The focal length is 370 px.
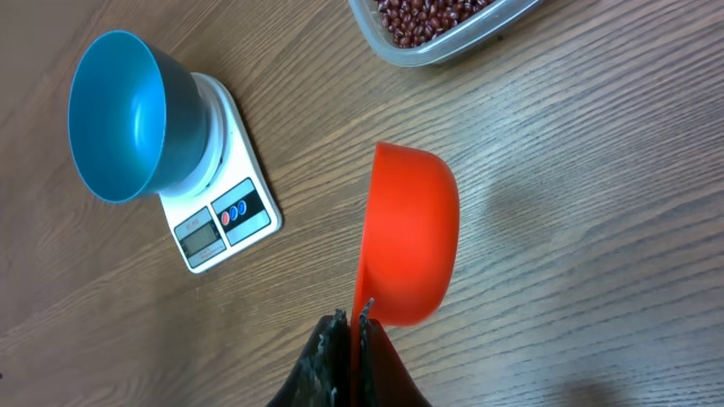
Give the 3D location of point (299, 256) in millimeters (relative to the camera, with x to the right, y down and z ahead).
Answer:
(-63, 57, 386)

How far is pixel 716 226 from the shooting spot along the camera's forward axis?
0.768 feet

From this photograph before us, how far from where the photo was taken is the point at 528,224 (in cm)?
28.4

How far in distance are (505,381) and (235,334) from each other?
29.8cm

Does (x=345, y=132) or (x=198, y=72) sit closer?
(x=345, y=132)

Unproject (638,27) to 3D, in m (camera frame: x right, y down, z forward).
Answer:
(0.191, -0.119, 0.249)

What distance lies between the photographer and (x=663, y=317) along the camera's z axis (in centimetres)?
24.7

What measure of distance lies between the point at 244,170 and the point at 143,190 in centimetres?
9.6

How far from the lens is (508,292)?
0.292 meters

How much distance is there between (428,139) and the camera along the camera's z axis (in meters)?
0.319

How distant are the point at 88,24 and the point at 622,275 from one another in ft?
2.441

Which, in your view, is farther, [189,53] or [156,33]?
[156,33]

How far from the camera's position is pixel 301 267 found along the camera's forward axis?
0.385 metres

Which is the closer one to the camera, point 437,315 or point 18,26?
point 437,315

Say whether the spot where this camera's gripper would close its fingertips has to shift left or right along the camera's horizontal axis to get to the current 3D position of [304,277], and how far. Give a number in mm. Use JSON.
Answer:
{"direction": "left", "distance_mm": 56}

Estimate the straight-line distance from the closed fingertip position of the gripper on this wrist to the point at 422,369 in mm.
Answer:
265

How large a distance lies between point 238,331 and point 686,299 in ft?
1.363

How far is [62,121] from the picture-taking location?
59.8cm

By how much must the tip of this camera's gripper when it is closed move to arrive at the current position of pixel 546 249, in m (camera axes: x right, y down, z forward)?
(0.144, 0.002, 0.184)

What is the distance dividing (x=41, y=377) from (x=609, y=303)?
883 millimetres

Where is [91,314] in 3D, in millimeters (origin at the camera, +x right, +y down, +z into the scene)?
(-426, 180, 577)

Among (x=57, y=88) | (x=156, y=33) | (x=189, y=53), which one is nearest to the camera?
(x=189, y=53)

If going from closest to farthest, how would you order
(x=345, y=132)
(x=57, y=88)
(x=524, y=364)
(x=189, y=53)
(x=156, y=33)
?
(x=524, y=364) → (x=345, y=132) → (x=189, y=53) → (x=156, y=33) → (x=57, y=88)

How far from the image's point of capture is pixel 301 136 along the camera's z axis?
1.246 feet

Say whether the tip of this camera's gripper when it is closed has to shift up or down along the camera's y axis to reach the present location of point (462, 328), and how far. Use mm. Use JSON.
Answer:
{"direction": "down", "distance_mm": 73}

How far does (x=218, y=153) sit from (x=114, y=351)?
0.389 metres

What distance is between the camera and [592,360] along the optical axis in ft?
0.875
